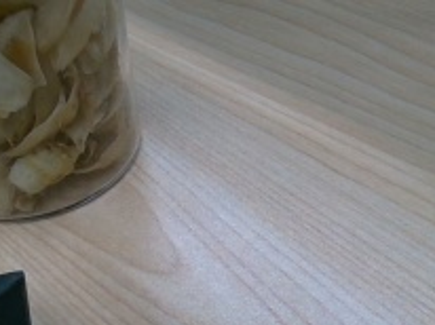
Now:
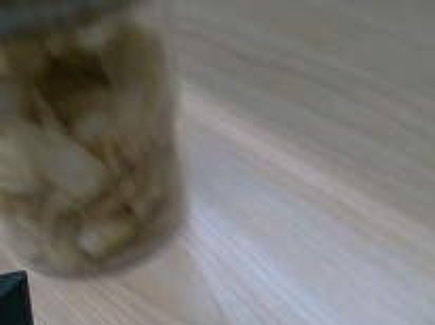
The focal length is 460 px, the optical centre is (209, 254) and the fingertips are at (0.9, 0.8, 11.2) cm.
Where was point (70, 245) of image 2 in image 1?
[2, 185]
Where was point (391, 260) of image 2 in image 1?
[366, 195]
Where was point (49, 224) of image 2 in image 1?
out of view
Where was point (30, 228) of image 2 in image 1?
out of view
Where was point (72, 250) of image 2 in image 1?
[5, 190]
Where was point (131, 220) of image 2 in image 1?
[71, 152]
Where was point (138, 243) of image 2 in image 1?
[80, 181]
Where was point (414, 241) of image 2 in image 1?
[391, 175]
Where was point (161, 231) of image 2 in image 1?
[107, 167]
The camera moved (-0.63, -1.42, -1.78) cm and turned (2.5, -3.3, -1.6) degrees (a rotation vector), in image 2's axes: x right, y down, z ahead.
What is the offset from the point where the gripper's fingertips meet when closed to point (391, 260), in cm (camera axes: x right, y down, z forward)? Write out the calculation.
In image 1: (366, 195)
Lens distortion: small
Without the rotation = (366, 195) rotated by (-2.5, 3.3, 1.6) degrees = (397, 219)
Shift in y = 219 - 260 = -41 px
Pixels from centre = 219 - 254 = -35 px
Depth = (focal length * move down - pixels from centre * move ahead) / shift = (460 * (-1.42) - (-35) * (-1.78)) / (-41) = (-653.2 - 62.3) / (-41) = -715.5 / (-41) = 17.5 cm
Right of the camera = (x - centre x) * depth / focal length = (391 - 209) * 17.5 / 460 = 6.9 cm
Down from the camera = (y - centre y) * depth / focal length = (260 - 254) * 17.5 / 460 = 0.2 cm
From the fingertips = (right, down, depth) - fingertips = (6.9, 0.2, 17.5) - (0.9, 0.8, 11.2) = (6.0, -0.6, 6.3) cm
Is that point where the fingertips would close? no
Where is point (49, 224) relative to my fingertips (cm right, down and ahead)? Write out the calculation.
In image 1: out of view, so can't triangulate
Depth by eye: about 15.4 cm
Right of the camera = (x - centre x) * depth / focal length = (49 - 209) * 15.4 / 460 = -5.4 cm
Down from the camera = (y - centre y) * depth / focal length = (224 - 254) * 15.4 / 460 = -1.0 cm
From the fingertips = (right, down, depth) - fingertips = (-5.4, -1.0, 15.4) - (0.9, 0.8, 11.2) = (-6.3, -1.8, 4.2) cm
Is that point where the fingertips would close? no
